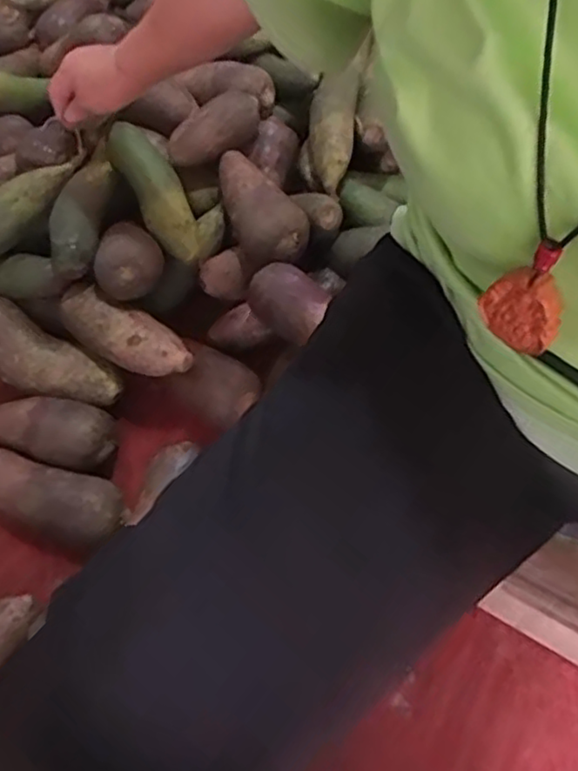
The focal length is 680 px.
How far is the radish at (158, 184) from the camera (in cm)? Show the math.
Edge pixels: (118, 121), (195, 262)
True size ~ 18.5 cm
Apparent size = sqrt((195 - 118)**2 + (262 - 121)**2) = 161 px
Distance from the camera = focal length * true size / apparent size = 680 * 18.5 / 161 = 78.1 cm
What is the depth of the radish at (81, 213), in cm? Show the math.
Edge pixels: (96, 160), (62, 279)
True size ~ 13.7 cm
Apparent size = sqrt((96 - 62)**2 + (279 - 160)**2) = 124 px
Distance from the camera = focal length * true size / apparent size = 680 * 13.7 / 124 = 75.1 cm
